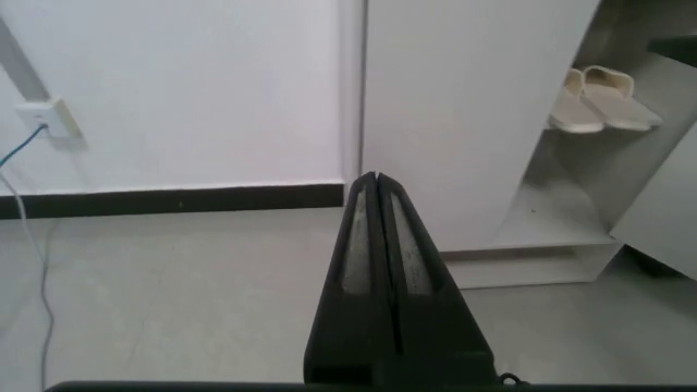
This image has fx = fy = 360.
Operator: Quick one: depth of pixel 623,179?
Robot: 53.9 cm
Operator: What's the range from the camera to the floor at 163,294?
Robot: 62.7 cm
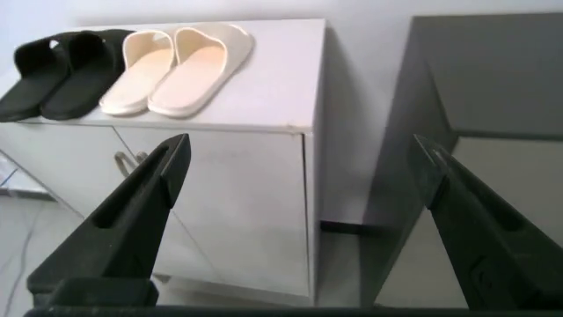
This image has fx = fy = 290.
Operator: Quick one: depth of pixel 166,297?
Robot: 87.8 cm
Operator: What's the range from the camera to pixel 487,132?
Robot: 30.5 cm
